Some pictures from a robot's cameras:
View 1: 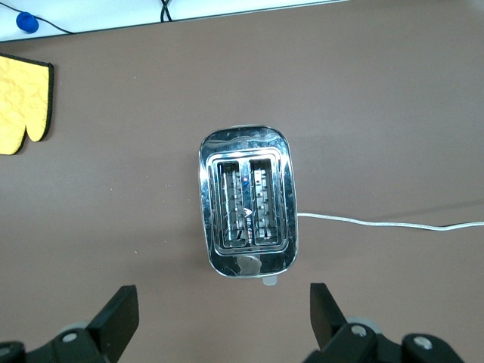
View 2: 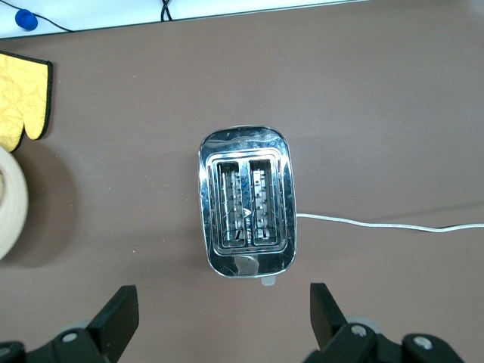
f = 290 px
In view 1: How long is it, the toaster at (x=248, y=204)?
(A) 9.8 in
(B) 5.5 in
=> A
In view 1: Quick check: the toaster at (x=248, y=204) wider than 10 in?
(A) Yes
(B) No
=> B
